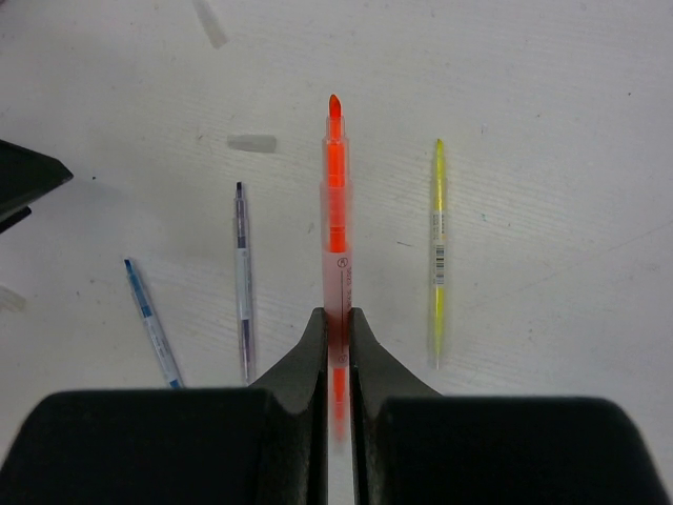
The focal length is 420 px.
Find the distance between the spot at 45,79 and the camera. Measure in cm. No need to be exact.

30 centimetres

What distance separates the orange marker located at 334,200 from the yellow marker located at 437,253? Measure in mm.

153 millimetres

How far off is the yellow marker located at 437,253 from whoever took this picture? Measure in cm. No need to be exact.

26 centimetres

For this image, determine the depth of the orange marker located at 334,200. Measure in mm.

119 millimetres

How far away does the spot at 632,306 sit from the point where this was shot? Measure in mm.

250 millimetres

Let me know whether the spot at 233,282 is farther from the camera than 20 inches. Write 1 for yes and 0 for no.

0

